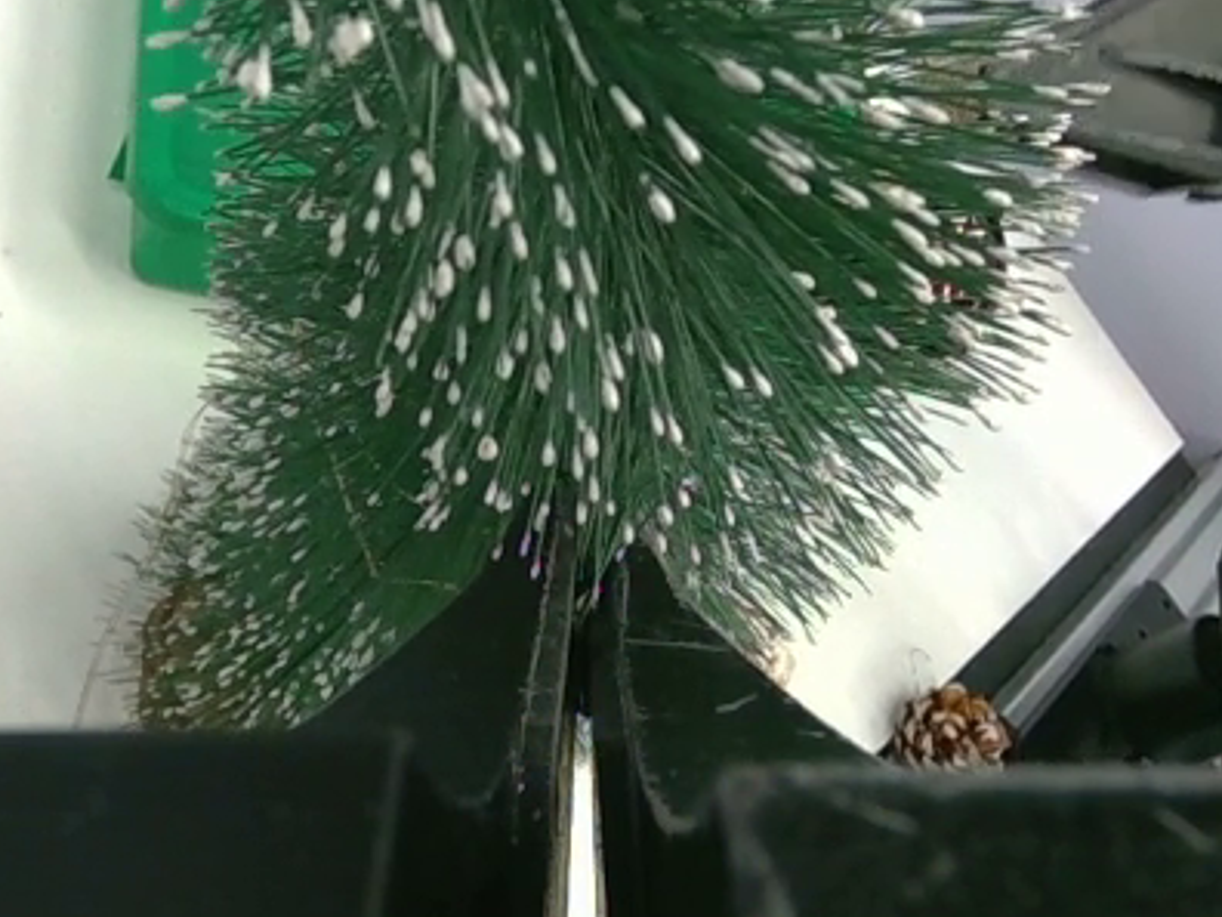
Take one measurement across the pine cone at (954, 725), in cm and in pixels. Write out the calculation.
True size ≈ 4.5 cm
Opposite edges: (899, 725), (1007, 725)
Size in the image = 1007 − 899 = 108 px
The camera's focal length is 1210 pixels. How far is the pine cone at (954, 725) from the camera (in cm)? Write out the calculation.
Depth = focal length × true size ÷ size in the image = 1210 × 4.5 ÷ 108 = 50.4 cm
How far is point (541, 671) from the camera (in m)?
0.090
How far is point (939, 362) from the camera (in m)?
0.136
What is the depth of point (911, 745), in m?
0.502
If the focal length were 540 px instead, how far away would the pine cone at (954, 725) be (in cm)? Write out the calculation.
Depth = focal length × true size ÷ size in the image = 540 × 4.5 ÷ 108 = 22.5 cm
